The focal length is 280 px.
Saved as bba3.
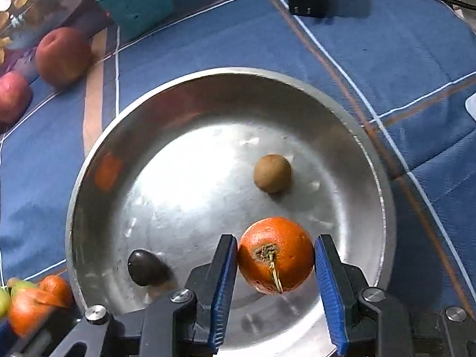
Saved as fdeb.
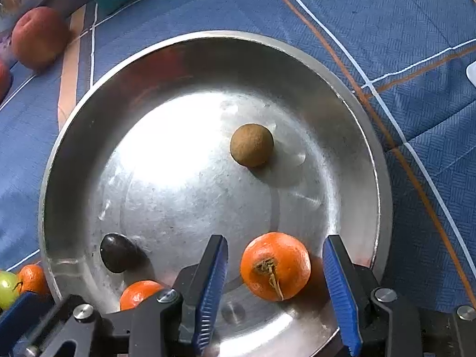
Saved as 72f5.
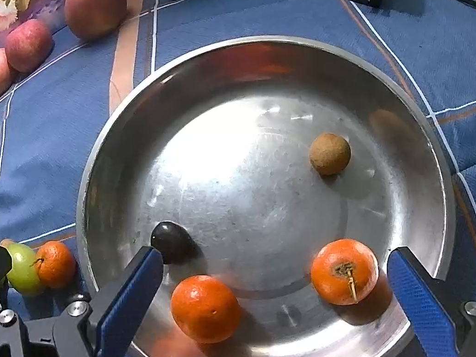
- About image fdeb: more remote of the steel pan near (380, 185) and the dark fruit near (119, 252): The dark fruit
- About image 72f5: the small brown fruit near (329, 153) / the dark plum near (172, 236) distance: 4.1 inches
